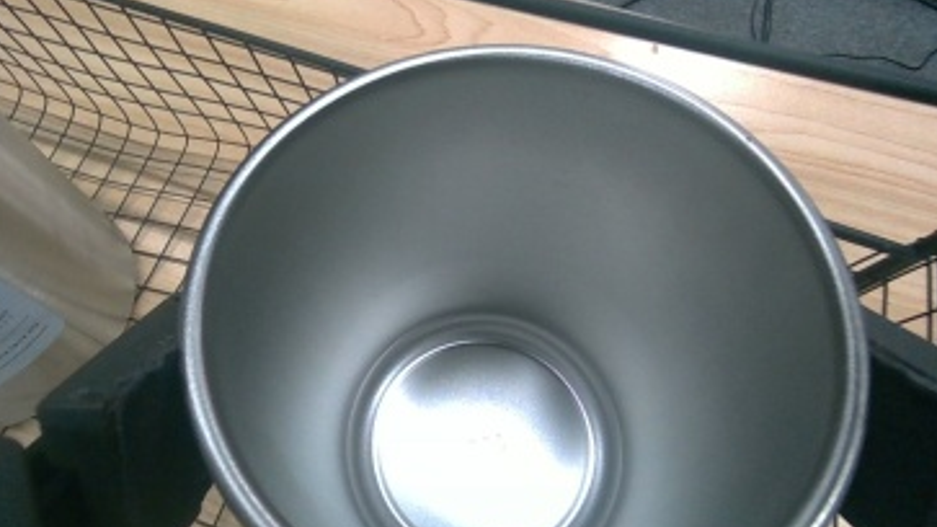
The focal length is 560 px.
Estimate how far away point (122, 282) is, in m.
0.190
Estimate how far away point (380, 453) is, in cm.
10.7
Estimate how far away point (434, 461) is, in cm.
10.6
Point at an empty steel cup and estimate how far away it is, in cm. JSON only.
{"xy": [525, 324], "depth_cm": 11.4}
